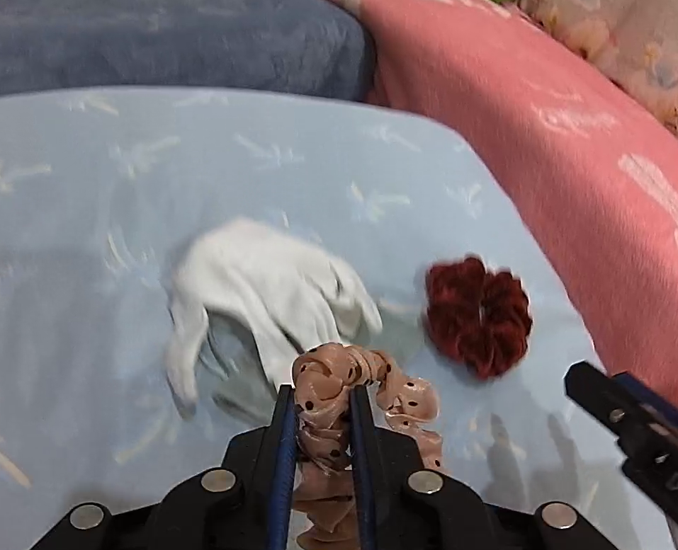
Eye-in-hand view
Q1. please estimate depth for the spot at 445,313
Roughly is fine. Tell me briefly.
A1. In this image, the depth of the spot at 445,313 is roughly 9 in.

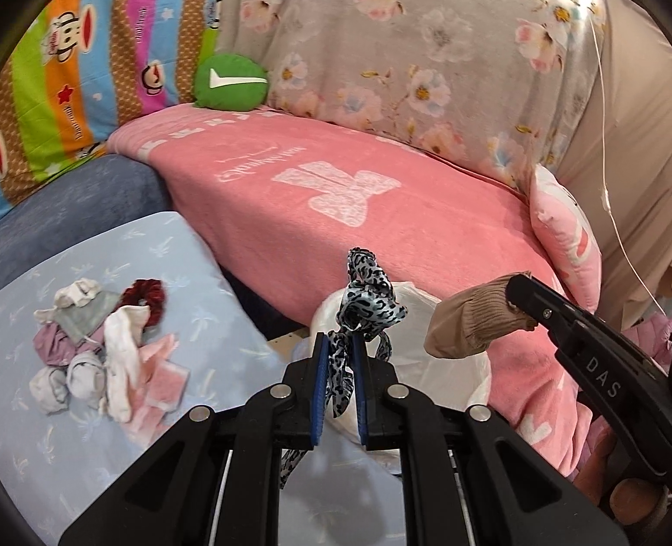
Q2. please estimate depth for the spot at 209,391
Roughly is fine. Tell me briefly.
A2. In this image, the depth of the spot at 209,391 is roughly 9 in.

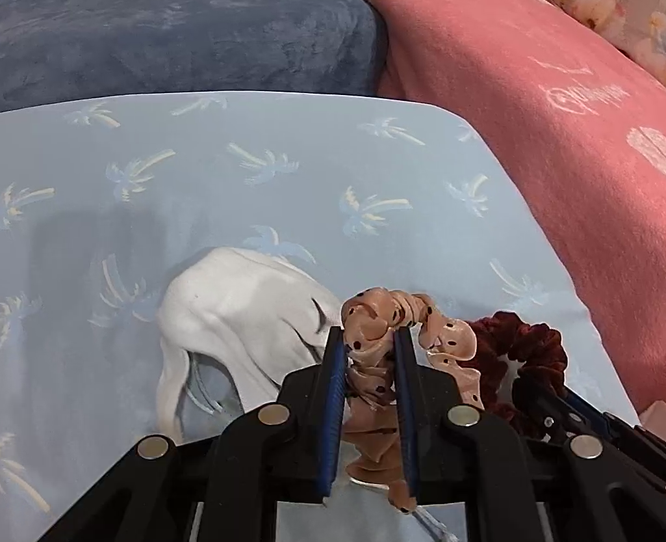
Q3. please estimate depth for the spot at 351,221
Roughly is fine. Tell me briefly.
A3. In this image, the depth of the spot at 351,221 is roughly 10 in.

